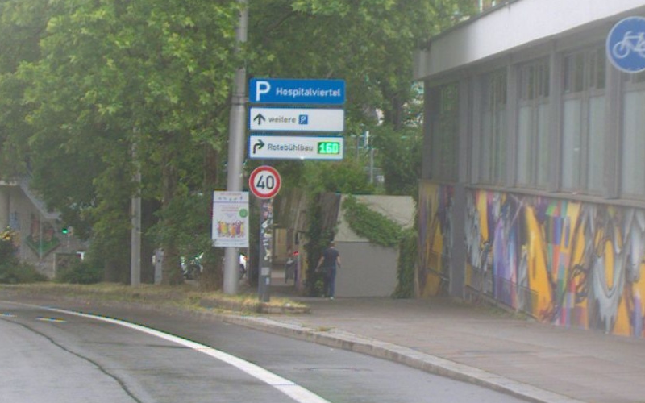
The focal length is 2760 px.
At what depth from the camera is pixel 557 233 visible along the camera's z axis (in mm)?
47917

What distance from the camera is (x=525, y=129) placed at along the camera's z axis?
185 ft

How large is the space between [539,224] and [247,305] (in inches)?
260

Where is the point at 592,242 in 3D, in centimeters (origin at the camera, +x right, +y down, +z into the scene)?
(424, 64, 4355)

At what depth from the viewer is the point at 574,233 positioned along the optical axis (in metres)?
45.7

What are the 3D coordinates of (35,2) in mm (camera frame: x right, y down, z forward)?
(-7261, -5006, 69758)

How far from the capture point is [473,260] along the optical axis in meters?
63.6

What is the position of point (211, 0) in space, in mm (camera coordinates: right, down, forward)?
(-2279, -4106, 56701)

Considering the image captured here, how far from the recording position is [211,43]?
5664cm

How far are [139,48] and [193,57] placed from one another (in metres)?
1.11

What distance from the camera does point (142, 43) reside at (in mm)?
55729

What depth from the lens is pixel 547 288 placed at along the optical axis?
162 feet

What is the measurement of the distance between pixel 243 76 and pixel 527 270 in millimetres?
8379

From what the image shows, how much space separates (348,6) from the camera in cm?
5734

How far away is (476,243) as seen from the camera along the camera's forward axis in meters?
63.0
